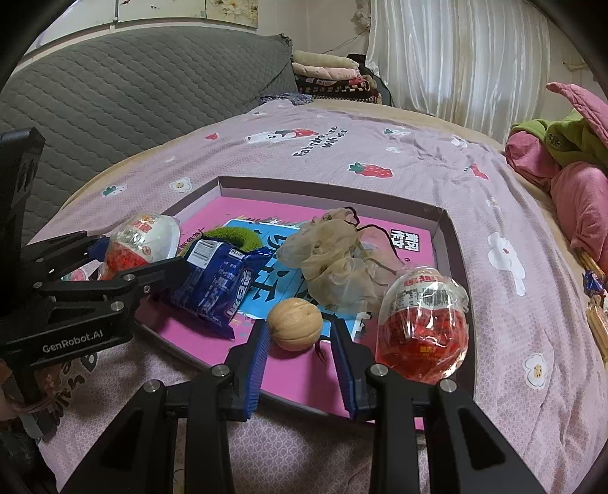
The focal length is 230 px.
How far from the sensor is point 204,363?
0.339ft

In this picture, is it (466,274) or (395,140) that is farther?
(395,140)

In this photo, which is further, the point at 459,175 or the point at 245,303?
the point at 459,175

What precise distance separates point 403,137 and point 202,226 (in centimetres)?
54.7

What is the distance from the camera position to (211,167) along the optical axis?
37.7 centimetres

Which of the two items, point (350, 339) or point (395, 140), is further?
point (395, 140)

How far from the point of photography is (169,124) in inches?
25.90

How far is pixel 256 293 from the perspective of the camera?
0.174 meters

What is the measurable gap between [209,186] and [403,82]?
2552 mm

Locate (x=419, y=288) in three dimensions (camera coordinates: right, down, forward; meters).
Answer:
(0.059, 0.012, 0.107)

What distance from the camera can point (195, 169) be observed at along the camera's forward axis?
373mm

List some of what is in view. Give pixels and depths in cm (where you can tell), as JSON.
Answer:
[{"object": "blue foil snack packet", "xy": [216, 285], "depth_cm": 13.9}, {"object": "round beige walnut", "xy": [294, 323], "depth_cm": 12.6}, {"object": "black string", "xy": [386, 233]}]

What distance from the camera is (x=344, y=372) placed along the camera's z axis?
7.9 centimetres

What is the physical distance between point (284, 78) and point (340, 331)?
1760 millimetres

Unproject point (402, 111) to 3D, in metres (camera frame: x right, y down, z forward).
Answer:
(0.600, -0.924, 1.077)

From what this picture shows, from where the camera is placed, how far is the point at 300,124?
0.593 metres

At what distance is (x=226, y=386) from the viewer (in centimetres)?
7.0

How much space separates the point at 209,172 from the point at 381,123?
55.2 cm
